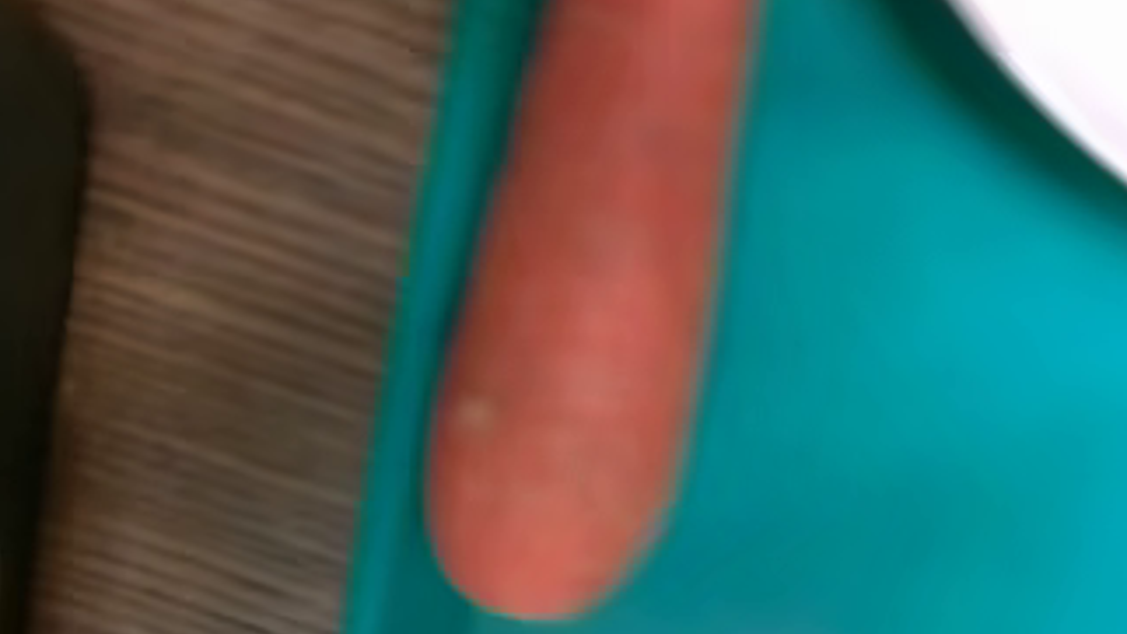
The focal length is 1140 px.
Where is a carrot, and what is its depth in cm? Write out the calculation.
Location: (582, 331)
Edge pixels: (498, 189), (720, 238)
Size in pixels = sqrt((720 - 498)^2 + (238 - 189)^2) = 227 px
Real size: about 2.6 cm
Depth = focal length * real size / size in pixels = 1140 * 2.6 / 227 = 13.1 cm
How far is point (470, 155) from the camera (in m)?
0.141
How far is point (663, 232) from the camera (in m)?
0.126
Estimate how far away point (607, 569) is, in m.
0.138
